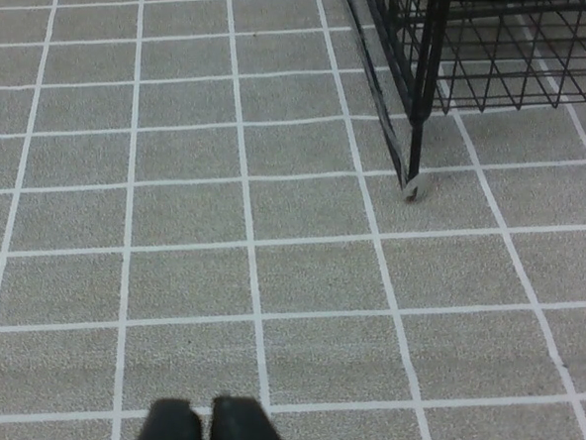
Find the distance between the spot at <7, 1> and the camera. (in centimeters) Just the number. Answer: 46.3
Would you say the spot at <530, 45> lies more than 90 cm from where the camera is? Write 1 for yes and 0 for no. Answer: 0
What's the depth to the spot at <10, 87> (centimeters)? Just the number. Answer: 40.4
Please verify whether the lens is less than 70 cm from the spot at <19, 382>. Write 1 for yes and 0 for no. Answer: 1
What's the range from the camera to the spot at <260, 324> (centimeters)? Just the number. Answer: 30.5
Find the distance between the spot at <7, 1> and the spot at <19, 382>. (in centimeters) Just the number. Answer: 25.7
